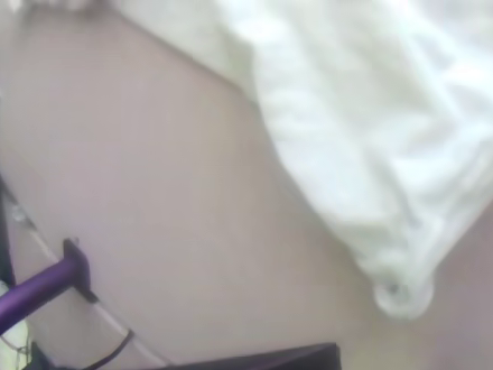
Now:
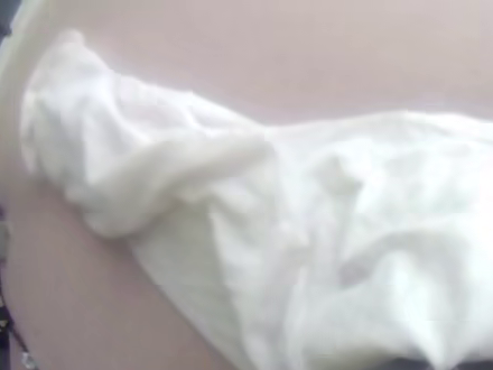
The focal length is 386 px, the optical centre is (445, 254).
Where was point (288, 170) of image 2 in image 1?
out of view
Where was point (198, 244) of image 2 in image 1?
out of view
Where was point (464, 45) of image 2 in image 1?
out of view
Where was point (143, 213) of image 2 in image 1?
out of view
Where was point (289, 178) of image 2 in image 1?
out of view
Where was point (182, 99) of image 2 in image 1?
out of view
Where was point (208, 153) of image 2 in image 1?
out of view
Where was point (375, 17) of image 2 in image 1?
out of view
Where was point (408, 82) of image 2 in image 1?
out of view
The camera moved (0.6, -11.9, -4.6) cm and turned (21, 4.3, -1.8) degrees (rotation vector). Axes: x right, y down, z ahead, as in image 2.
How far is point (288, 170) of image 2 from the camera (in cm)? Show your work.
Same point in image 1: out of view, so can't triangulate
Estimated depth: about 20.2 cm
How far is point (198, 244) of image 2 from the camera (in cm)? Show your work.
Same point in image 1: out of view, so can't triangulate
Estimated depth: about 21.2 cm
